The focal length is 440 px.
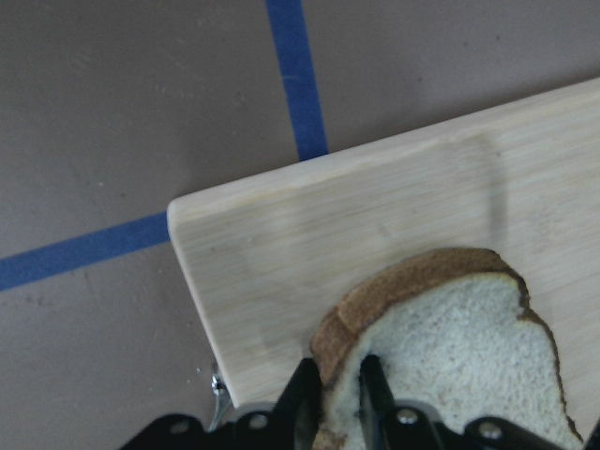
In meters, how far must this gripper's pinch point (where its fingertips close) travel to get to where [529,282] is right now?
0.081

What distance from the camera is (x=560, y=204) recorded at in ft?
0.490

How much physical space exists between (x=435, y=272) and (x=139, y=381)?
4.21 inches

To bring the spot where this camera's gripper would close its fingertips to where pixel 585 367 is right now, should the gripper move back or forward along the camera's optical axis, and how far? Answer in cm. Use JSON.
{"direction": "forward", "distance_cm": 2.9}

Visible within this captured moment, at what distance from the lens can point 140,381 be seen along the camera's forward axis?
0.497 ft

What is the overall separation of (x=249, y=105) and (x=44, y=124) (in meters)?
0.054

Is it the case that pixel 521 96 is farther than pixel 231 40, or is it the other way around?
pixel 521 96

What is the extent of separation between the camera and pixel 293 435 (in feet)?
0.353

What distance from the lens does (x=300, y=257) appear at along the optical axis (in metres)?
0.132

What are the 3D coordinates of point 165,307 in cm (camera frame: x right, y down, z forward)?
(-4.5, 2.7, 14.3)

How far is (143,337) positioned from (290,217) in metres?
0.066

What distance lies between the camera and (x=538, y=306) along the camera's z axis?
6.56 inches

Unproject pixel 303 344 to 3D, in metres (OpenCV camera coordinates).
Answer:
(0.000, 0.040, 0.144)

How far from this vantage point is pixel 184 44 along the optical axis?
0.115 m

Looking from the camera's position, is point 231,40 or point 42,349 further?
point 42,349

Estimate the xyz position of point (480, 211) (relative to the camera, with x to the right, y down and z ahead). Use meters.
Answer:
(0.058, -0.004, 0.142)

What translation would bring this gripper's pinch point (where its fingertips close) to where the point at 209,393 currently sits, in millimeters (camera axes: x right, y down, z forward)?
(-46, 5, 1)

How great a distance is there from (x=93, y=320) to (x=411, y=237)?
10.4 centimetres

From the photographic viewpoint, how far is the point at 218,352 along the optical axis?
0.137 m

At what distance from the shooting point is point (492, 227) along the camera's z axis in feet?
0.479

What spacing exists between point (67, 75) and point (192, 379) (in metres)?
0.107

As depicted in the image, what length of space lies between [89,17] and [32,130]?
0.033 meters

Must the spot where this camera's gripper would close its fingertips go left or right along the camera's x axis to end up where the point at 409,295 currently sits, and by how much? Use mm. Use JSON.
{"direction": "right", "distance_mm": 21}

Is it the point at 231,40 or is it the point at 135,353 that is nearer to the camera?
the point at 231,40

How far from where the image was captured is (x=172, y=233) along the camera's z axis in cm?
12.3
